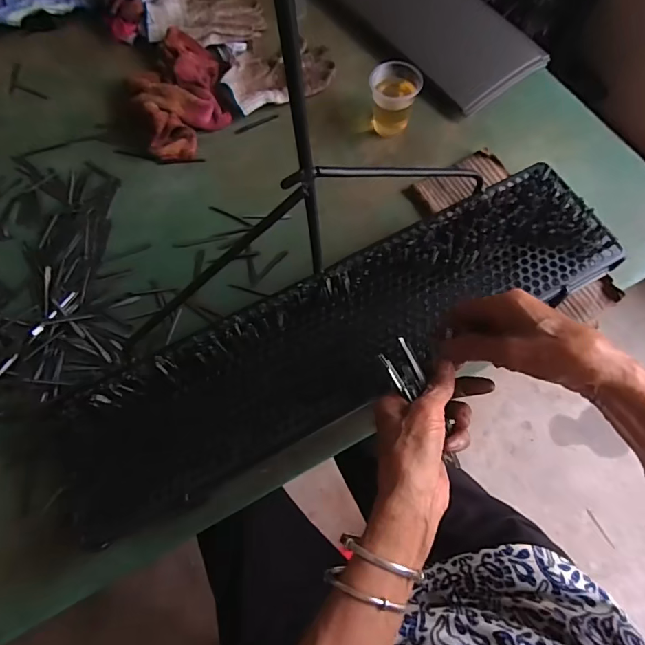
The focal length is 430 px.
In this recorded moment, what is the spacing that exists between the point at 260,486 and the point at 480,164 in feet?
1.610

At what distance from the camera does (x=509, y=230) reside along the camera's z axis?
0.460 meters

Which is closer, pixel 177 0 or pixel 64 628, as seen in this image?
pixel 177 0

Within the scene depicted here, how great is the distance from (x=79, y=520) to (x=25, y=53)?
28.77 inches

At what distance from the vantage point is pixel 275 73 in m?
0.652

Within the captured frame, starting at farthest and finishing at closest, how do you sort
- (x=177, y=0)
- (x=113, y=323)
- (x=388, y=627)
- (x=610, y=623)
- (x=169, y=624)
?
(x=169, y=624) > (x=177, y=0) > (x=113, y=323) > (x=610, y=623) > (x=388, y=627)

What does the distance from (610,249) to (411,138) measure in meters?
0.303

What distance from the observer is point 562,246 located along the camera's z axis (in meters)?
0.470

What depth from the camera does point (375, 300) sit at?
461mm

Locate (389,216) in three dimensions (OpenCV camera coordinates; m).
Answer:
(0.091, -0.144, 0.591)

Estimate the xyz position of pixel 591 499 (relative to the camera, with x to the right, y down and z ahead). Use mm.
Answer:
(618, 408, 1000)

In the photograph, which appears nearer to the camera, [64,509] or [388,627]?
[388,627]

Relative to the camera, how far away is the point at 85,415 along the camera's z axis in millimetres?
414

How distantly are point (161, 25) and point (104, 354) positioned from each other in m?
0.531

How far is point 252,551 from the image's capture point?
49.0cm

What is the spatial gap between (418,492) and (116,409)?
29.6 cm

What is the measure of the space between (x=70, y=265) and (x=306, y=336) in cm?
32.8

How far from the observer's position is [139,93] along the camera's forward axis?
0.607 meters

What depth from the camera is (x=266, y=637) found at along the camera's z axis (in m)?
0.468

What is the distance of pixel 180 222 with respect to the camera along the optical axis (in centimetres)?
57.0

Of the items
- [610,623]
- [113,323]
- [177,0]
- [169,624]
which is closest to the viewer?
[610,623]

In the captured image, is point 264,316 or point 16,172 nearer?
point 264,316

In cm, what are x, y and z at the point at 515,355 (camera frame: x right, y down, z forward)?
(15.0, 2.6, 33.7)
